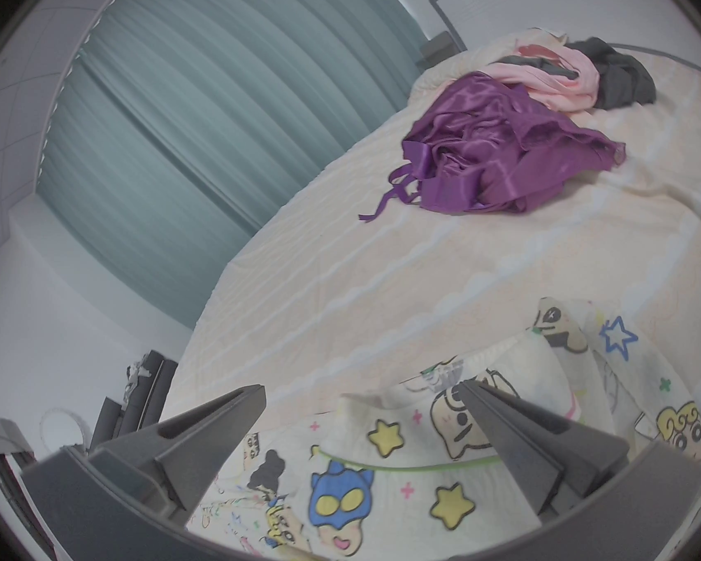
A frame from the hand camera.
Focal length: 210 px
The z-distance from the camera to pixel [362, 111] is 44.0 inches.
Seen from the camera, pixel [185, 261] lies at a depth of 61.1 inches.
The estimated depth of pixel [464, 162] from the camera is 7.8 inches.
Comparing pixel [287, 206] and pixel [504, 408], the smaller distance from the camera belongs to pixel [504, 408].
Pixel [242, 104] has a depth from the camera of 39.1 inches.
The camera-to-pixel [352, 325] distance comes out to 8.2 inches.
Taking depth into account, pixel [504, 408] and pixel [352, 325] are 6.3 inches apart.
